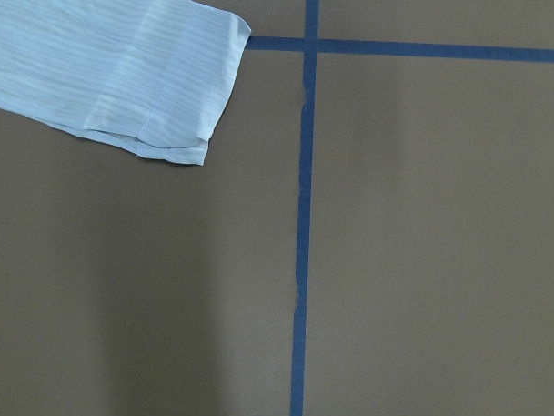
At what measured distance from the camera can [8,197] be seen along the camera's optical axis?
318 mm

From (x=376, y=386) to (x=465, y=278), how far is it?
0.11 m

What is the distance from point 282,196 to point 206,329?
119 mm

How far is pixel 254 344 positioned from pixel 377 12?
27.3 cm

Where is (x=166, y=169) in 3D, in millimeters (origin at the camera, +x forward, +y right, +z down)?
(321, -84, -29)

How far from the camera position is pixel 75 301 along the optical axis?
0.33 m

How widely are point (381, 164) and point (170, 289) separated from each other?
0.19 m

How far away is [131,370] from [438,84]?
326mm

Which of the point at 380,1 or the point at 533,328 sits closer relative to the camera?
the point at 380,1

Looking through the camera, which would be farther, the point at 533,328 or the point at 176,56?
the point at 533,328

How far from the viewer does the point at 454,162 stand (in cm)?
32.7

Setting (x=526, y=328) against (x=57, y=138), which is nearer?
(x=57, y=138)

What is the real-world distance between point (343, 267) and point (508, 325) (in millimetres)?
142

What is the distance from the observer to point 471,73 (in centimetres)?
32.3

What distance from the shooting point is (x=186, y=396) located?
0.33m

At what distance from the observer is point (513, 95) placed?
1.068 ft

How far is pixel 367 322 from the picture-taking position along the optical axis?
33.3 cm

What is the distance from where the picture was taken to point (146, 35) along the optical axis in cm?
31.3

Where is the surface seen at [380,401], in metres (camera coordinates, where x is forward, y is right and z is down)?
(0.338, 0.083, 0.155)

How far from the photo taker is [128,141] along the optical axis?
1.041ft

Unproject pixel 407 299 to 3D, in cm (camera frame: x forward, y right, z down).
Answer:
(33.3, 10.4, 7.2)
